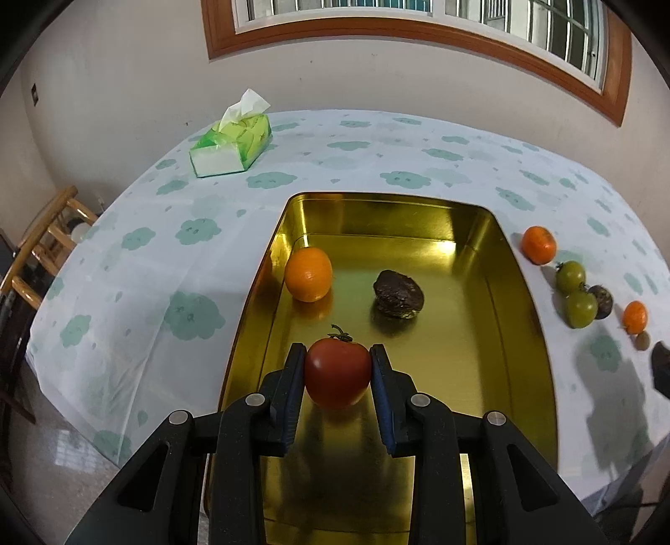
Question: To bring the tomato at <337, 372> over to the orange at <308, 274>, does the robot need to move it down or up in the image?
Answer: up

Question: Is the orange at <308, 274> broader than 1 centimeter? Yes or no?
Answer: yes

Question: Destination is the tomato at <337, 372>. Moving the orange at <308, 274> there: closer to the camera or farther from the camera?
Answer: closer

